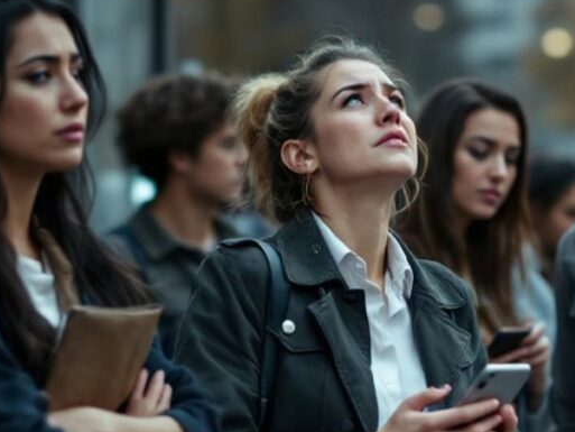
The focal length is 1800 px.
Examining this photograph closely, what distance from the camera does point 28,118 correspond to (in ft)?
11.8

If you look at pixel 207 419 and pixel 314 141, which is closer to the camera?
pixel 207 419

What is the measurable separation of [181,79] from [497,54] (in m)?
49.4

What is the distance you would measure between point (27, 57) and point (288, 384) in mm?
931

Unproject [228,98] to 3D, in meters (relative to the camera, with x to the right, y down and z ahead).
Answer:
(-0.24, -0.47, 7.31)

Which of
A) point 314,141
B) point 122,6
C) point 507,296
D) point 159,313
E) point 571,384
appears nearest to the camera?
point 159,313

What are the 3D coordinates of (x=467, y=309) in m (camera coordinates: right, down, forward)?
(0.44, 0.23, 4.35)

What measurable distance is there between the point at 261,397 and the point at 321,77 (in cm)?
85

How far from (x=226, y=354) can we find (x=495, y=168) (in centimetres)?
240

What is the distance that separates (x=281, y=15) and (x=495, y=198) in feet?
102

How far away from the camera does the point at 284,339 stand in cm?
399

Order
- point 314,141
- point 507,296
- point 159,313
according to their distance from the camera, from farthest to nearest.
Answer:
point 507,296
point 314,141
point 159,313

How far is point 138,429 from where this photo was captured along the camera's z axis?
11.4 ft

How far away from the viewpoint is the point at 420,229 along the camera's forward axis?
19.9 feet

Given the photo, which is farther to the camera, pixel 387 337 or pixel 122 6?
pixel 122 6

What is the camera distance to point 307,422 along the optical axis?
13.0 feet

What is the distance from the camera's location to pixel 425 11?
39745 mm

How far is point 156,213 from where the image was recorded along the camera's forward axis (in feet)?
23.5

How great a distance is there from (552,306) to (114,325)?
330cm

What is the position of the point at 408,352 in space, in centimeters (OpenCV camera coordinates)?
(28, 32, 415)

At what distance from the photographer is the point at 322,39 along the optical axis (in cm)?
476

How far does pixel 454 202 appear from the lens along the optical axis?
6.15m

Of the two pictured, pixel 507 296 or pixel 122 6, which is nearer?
pixel 507 296
